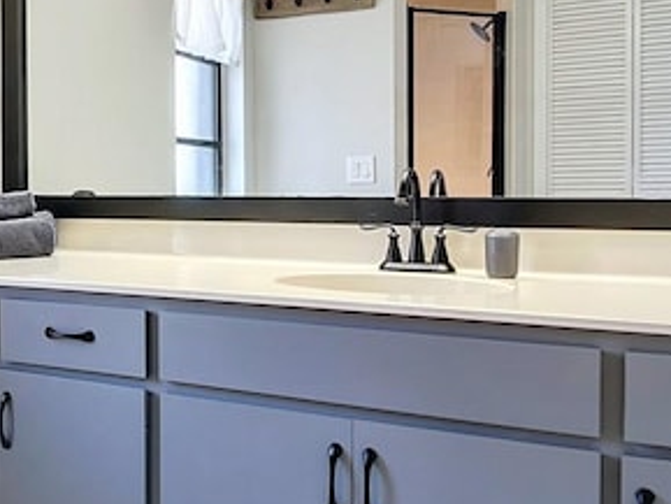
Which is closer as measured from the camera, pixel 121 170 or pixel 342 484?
pixel 342 484

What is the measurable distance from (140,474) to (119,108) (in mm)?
1189

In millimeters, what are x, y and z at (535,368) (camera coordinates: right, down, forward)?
(323, 186, 1427)

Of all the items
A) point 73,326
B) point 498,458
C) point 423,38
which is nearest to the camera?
point 498,458

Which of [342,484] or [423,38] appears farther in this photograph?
[423,38]

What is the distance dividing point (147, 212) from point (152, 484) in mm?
875

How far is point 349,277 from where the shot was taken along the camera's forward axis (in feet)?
6.57

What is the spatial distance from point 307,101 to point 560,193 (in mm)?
696

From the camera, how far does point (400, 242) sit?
6.82 ft

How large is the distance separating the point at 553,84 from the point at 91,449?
1.36 meters

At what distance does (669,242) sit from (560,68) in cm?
46

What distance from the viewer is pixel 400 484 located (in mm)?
1524

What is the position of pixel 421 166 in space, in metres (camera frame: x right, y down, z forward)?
(0.21, -0.23, 2.09)

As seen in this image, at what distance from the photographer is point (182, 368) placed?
5.41 ft

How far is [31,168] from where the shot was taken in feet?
7.93

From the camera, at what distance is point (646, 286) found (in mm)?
1793

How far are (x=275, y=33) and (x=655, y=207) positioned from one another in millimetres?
1059

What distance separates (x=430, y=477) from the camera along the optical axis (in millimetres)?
1505

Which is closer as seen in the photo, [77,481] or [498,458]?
[498,458]

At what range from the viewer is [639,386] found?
1383 mm

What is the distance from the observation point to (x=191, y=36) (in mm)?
2313

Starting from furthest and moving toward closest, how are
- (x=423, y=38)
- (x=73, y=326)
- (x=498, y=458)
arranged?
(x=423, y=38)
(x=73, y=326)
(x=498, y=458)

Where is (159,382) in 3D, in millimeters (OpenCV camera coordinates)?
(-379, 273, 1677)
